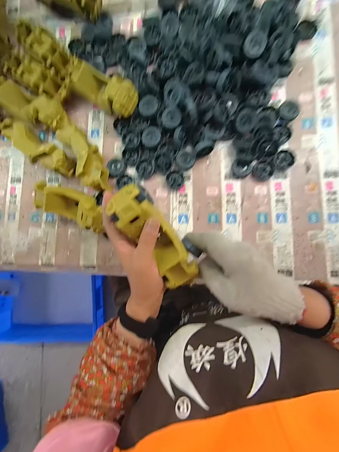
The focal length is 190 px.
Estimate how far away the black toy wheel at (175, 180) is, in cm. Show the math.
Endpoints: (175, 171), (175, 190)
Real span ≈ 3.9 cm
Apparent span = 190 − 171 = 19 px
Depth = focal length × real span / apparent span = 190 × 3.9 / 19 = 39.0 cm
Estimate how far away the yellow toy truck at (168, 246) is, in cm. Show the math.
Endpoints: (117, 190), (188, 283)
Real span ≈ 17.1 cm
Apparent span = √((188 − 117)² + (283 − 190)²) = 117 px
Depth = focal length × real span / apparent span = 190 × 17.1 / 117 = 27.8 cm
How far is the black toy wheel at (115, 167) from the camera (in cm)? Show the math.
Endpoints: (116, 157), (116, 178)
Real span ≈ 4.2 cm
Apparent span = 178 − 157 = 21 px
Depth = focal length × real span / apparent span = 190 × 4.2 / 21 = 38.0 cm
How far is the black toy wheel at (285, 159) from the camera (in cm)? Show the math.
Endpoints: (282, 149), (282, 172)
Real span ≈ 4.4 cm
Apparent span = 172 − 149 = 23 px
Depth = focal length × real span / apparent span = 190 × 4.4 / 23 = 36.3 cm
